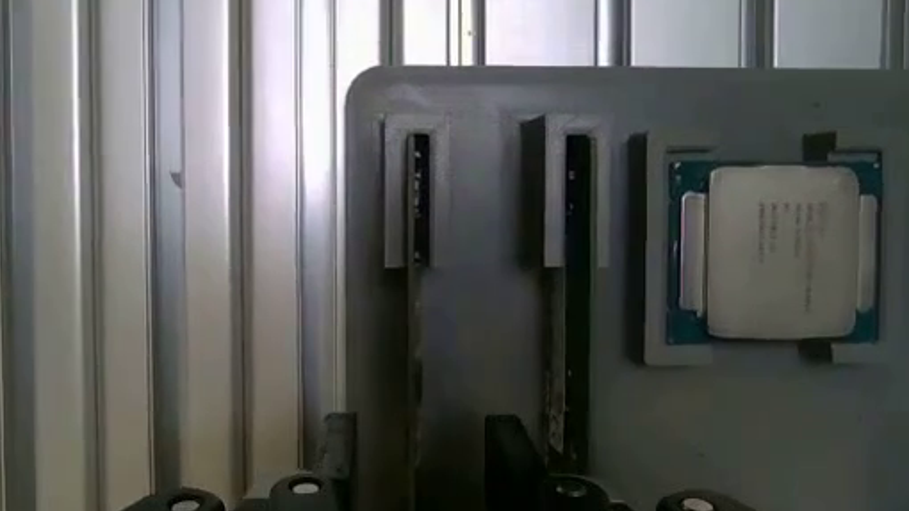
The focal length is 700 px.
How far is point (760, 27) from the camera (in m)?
0.192
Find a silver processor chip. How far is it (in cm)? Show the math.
Pixel: (785, 225)
Opposite edges: (782, 166), (782, 339)
Size in the image = 339 - 166 = 173 px
Real size ~ 4.2 cm
Distance from the camera = focal length * real size / size in the image = 700 * 4.2 / 173 = 17.0 cm
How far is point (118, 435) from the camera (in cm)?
19.0
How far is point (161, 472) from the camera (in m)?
0.192
